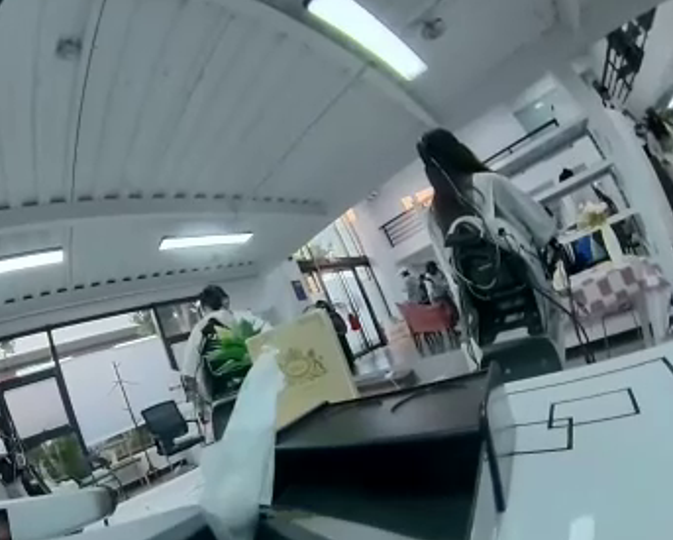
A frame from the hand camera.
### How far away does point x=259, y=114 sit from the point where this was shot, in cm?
The depth is 254.5 cm.

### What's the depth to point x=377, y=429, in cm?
About 26.4 cm.

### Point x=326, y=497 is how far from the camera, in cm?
Depth: 23.6 cm.

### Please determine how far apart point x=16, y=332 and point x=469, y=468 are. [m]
Roughly 4.988 m in a straight line.

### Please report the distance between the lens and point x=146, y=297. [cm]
The depth is 413.9 cm.

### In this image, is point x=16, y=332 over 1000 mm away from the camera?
Yes.

